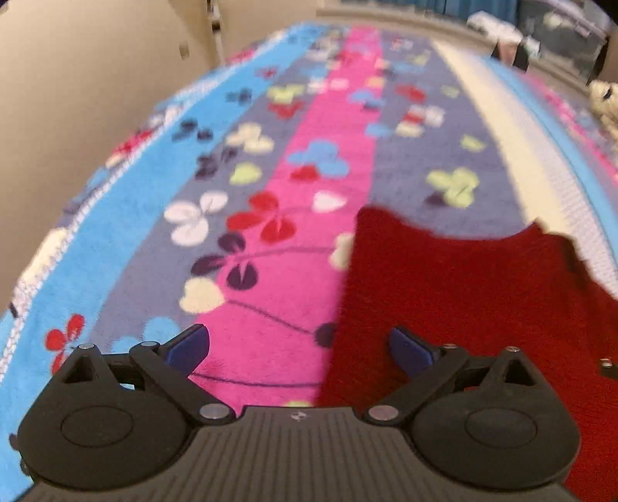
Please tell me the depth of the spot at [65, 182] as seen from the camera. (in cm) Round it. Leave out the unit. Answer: 85
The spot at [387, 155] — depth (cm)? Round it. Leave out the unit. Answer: 32
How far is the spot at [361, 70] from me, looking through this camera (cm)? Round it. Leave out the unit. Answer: 51
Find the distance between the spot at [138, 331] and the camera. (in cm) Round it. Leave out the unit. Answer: 20
